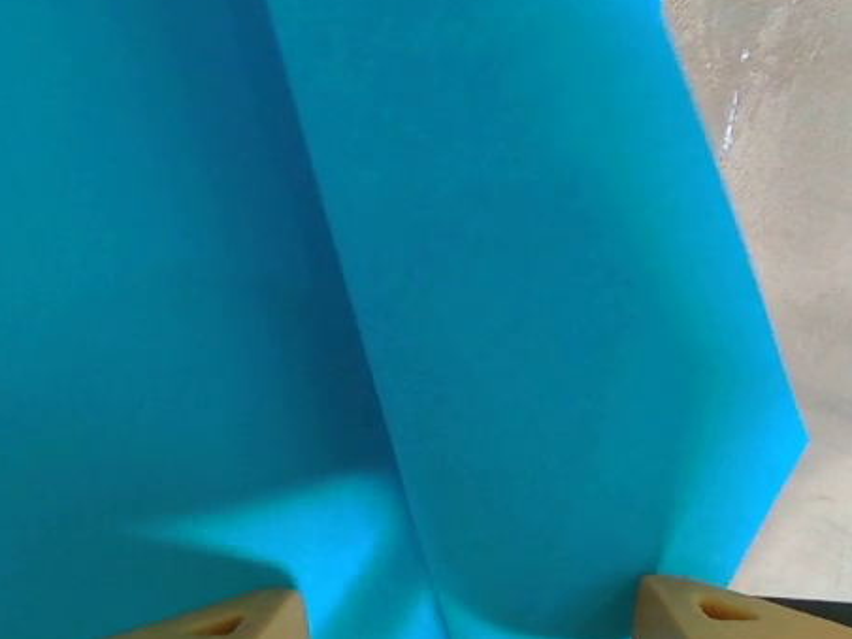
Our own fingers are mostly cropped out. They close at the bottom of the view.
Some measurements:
Operator: whats the distance to the paper seen at (485, 272) from the gripper fingers
[cm] No need to be exact.
Robot: 4
